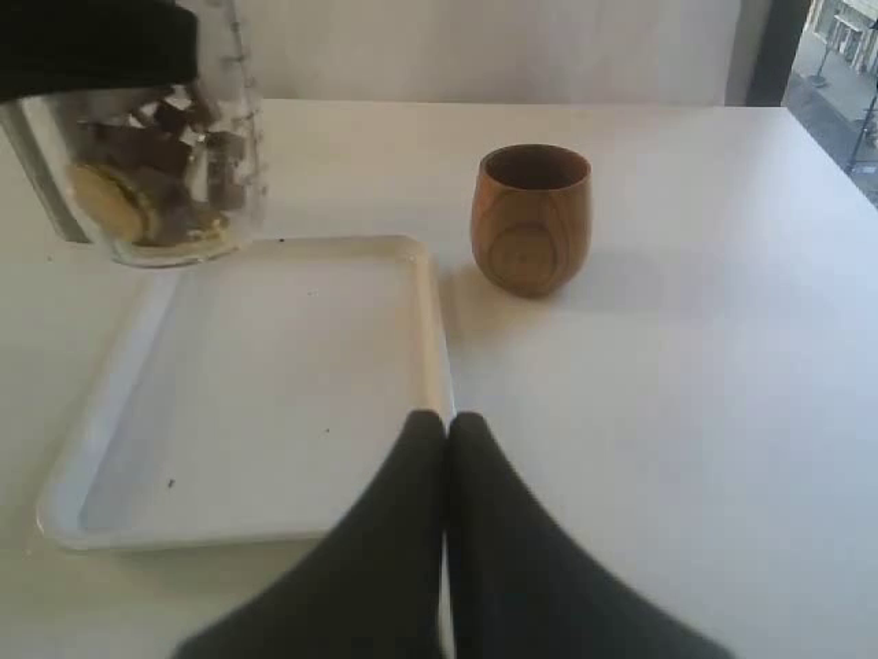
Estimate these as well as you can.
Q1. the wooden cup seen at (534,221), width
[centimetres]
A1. Roughly 7.7cm.

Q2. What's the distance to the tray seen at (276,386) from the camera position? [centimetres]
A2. It's roughly 38.1cm from the lens.

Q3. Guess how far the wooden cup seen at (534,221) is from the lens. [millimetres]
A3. Close to 413mm.

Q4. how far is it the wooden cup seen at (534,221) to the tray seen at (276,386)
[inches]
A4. About 7.1in.

